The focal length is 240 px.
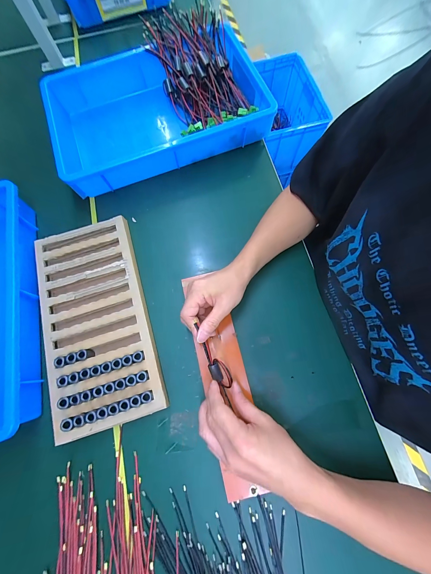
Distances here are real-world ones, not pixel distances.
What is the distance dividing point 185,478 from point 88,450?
157mm

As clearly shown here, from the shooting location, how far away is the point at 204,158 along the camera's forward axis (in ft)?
1.67

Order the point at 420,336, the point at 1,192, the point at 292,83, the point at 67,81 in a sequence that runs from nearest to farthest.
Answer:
the point at 420,336, the point at 1,192, the point at 67,81, the point at 292,83

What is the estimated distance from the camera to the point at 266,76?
97.5 cm

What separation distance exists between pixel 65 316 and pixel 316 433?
1.475ft

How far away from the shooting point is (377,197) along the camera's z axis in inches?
10.16

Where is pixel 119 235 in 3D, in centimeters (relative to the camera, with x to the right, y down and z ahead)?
(-18.1, -9.8, 45.4)

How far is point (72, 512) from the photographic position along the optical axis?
0.35 meters

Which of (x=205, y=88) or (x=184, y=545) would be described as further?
(x=205, y=88)

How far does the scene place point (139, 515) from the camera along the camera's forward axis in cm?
34.7

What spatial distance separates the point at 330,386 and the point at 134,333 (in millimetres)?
332

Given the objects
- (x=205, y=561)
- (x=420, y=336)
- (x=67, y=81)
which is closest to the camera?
(x=420, y=336)

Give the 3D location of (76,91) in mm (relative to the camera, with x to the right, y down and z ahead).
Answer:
(-293, -413, 507)

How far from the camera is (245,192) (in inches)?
19.63

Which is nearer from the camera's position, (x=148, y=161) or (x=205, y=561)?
(x=205, y=561)

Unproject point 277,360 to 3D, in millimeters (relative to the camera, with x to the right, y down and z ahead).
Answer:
(104, 123, 403)

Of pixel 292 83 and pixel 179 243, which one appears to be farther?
pixel 292 83

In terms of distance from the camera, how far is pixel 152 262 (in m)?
0.45

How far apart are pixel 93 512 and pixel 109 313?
11.46 inches

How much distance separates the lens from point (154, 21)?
45.8 centimetres

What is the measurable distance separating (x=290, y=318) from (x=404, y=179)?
9.92 inches

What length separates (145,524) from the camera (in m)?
0.34

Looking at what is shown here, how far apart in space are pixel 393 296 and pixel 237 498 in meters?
0.34
